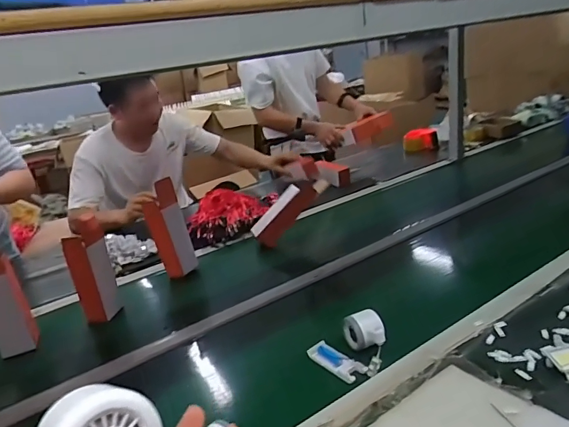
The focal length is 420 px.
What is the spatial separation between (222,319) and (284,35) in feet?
1.927

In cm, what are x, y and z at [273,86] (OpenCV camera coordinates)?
(-4.4, -51.3, 172.1)

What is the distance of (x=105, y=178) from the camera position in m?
1.612

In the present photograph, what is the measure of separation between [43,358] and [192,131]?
3.413ft

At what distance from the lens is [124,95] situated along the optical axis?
1.443m

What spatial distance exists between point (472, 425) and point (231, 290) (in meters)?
0.794

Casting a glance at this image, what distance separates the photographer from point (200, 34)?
79.6cm

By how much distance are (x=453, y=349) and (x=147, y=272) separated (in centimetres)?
73.4

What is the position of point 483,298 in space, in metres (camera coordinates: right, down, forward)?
(0.654, 0.278, 1.395)

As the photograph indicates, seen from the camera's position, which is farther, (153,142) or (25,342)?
(153,142)

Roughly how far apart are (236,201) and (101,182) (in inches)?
22.32

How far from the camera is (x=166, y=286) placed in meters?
1.074

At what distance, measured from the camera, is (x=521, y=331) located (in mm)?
700

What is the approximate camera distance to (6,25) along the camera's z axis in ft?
1.072

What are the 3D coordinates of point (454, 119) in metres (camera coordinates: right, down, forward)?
(0.653, -0.362, 1.628)

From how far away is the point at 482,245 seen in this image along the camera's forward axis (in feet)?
4.416

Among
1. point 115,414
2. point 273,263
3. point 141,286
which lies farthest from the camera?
point 273,263

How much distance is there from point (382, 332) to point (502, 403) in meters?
0.184

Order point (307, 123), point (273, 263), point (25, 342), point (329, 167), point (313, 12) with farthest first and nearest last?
point (307, 123) → point (329, 167) → point (273, 263) → point (25, 342) → point (313, 12)

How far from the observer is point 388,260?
6.415 ft

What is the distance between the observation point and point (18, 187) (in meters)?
1.194

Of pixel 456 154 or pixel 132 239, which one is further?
pixel 456 154
